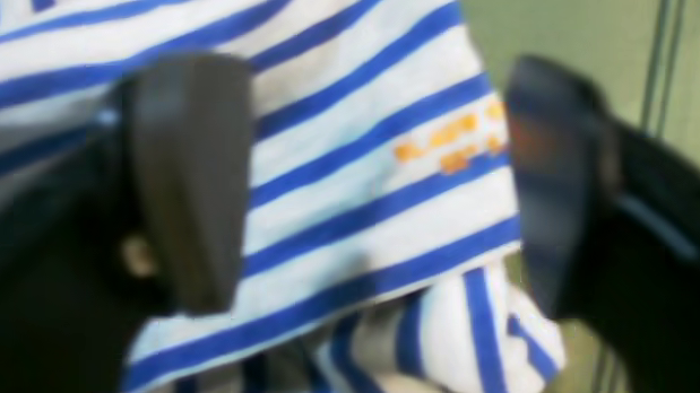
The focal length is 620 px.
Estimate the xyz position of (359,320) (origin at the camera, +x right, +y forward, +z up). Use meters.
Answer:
(0.002, 0.156, -0.030)

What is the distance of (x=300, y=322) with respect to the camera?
15.5 cm

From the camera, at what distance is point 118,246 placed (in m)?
0.088

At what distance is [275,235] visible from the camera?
0.160 m

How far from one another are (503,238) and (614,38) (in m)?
0.101

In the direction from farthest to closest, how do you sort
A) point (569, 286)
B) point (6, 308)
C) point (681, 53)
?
point (681, 53) → point (569, 286) → point (6, 308)

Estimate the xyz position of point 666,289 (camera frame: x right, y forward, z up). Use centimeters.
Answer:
(3.7, 7.2, -1.1)

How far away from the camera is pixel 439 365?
0.147 metres

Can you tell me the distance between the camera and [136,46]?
5.92 inches

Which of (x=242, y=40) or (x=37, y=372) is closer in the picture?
(x=37, y=372)

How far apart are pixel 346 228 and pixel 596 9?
12.2 centimetres

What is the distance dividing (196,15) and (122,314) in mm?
86

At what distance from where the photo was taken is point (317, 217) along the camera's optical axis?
0.158 m

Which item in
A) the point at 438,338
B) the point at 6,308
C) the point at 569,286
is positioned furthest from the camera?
the point at 438,338

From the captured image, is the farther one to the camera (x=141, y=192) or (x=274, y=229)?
(x=274, y=229)

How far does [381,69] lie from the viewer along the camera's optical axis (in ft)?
0.521

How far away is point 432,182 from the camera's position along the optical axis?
0.499ft

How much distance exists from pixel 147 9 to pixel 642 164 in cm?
12.3

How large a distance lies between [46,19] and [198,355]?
0.303 feet

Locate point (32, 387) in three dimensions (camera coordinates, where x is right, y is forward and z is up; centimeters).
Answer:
(-3.6, 7.4, -2.2)

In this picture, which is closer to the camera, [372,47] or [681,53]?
[372,47]

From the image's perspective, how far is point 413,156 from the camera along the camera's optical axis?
0.154 m

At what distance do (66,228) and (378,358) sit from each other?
0.094 metres
